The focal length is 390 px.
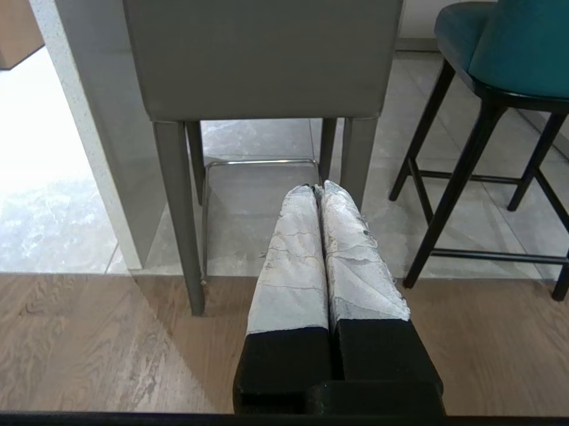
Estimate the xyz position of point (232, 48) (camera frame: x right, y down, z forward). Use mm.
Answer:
(-72, -228, 529)

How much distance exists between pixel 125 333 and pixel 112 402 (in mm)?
158

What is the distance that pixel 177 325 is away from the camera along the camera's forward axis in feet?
3.01

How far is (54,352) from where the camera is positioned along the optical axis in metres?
0.85

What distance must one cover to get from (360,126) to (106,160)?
0.53 metres

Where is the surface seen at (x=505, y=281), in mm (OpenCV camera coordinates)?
(605, 187, 1043)

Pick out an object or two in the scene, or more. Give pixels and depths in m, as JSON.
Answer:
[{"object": "grey stool", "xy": [262, 59], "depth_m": 0.544}]

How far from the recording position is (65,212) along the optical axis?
1.20m

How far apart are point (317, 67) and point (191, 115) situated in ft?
0.67

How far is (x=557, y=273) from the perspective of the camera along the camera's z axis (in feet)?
3.51

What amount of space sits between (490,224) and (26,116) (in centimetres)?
189.0

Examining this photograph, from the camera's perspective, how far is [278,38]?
1.728 ft

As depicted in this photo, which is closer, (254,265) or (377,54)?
(377,54)

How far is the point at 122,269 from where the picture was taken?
103.4cm

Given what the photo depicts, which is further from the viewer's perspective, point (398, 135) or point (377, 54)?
point (398, 135)

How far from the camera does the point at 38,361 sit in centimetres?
83.4

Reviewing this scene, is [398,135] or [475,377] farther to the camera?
[398,135]

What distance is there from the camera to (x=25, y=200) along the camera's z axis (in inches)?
48.26
